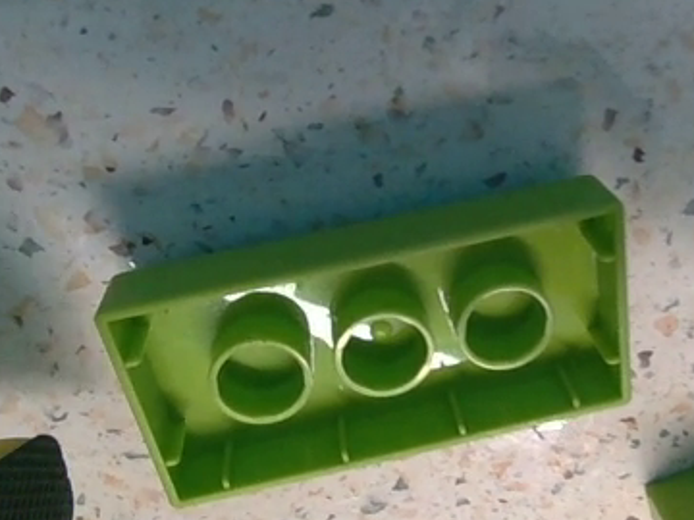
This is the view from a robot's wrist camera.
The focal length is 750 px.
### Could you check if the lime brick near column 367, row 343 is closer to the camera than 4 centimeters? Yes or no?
no

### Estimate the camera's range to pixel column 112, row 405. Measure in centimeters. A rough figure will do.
11 centimeters

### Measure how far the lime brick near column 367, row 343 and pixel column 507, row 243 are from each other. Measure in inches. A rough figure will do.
1 inch

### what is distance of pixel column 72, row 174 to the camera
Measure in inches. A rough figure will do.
4 inches

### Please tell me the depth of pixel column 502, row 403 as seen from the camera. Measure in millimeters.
104 millimeters

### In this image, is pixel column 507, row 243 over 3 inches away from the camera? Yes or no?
yes

